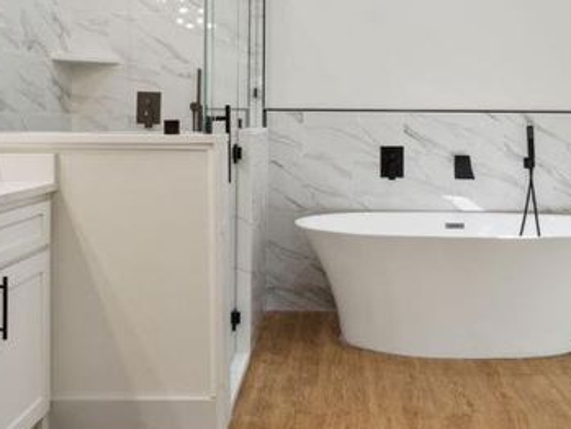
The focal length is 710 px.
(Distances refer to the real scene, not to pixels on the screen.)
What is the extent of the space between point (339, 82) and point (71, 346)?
2.16 metres

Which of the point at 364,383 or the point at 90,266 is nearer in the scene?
the point at 90,266

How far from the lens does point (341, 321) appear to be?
3523mm

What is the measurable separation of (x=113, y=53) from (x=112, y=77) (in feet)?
0.41

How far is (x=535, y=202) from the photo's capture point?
3.85 m

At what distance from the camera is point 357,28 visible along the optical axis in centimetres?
397

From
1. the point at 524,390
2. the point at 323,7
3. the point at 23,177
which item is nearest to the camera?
the point at 23,177

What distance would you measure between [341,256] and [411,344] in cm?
51

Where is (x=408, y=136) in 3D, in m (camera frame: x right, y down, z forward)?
(0.71, -0.45, 4.01)

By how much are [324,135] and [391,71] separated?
0.53 meters

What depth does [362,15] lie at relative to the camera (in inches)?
156

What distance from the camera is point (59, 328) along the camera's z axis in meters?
2.51

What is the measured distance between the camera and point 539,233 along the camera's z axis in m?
3.72

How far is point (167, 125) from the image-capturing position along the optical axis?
8.49 ft

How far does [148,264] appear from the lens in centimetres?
246

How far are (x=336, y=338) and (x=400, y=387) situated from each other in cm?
72

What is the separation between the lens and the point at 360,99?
401 cm

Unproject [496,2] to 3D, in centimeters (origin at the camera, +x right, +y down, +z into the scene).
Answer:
(123, -123, 391)

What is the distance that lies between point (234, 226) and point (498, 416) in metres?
1.25

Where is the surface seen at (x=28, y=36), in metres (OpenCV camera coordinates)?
(-1.15, -0.81, 3.26)

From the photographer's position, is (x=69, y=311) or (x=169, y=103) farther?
(x=169, y=103)

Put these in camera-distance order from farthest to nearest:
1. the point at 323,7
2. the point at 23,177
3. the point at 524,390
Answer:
the point at 323,7, the point at 524,390, the point at 23,177

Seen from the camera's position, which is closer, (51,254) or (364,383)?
(51,254)
